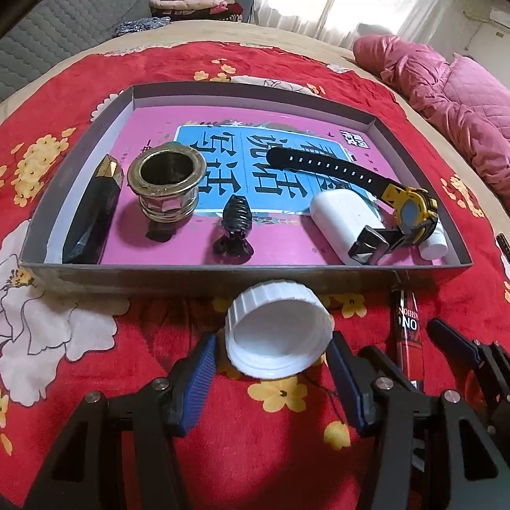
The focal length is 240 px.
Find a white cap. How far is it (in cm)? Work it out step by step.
Location: (277, 333)
Opposite edges: (224, 330), (333, 330)
Apparent size = 333 - 224 = 109 px
Real size ≈ 4.9 cm
Distance from the camera = focal length * real size / apparent size = 240 * 4.9 / 109 = 10.8 cm
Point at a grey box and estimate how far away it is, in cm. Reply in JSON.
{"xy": [206, 276], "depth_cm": 9.8}
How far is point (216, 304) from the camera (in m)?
0.128
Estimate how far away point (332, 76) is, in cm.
39.9
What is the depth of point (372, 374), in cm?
8.2
